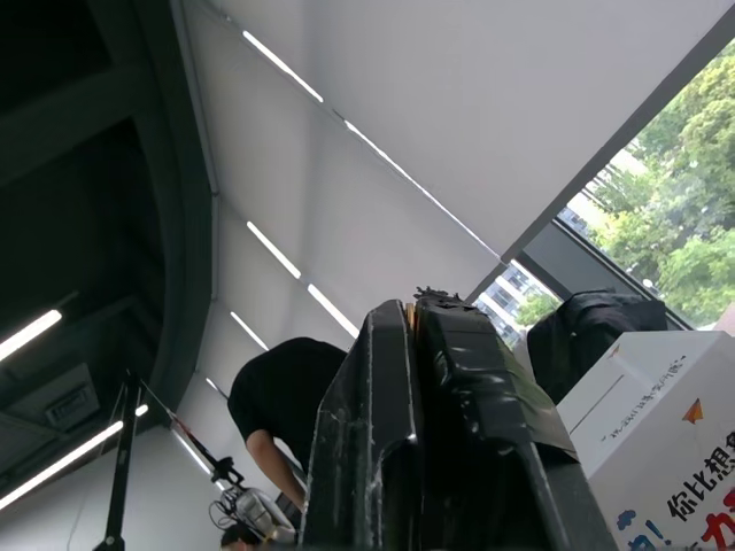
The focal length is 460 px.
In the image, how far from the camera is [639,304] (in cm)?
83.0

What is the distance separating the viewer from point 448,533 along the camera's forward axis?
0.066 m

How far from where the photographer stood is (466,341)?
0.229ft

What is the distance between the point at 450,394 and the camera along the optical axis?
0.062 metres

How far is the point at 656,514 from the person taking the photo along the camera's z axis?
0.599ft

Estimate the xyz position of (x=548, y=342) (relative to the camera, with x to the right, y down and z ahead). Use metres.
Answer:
(0.393, 0.141, 0.951)

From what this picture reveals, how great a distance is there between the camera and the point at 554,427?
0.193ft

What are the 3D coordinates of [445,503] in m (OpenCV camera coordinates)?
(0.012, 0.033, 0.066)

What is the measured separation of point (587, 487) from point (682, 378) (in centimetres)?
16.7

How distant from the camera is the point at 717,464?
0.180 meters

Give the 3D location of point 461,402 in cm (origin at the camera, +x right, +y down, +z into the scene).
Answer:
(1.3, 1.7, 6.0)

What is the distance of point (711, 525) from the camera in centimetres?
17.9

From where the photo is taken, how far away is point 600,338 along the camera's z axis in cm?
84.3
